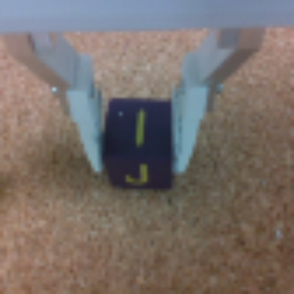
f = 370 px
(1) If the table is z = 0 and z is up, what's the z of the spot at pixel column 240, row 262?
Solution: It's 0.0 centimeters up.
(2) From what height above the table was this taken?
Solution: It's 18.4 centimeters up.
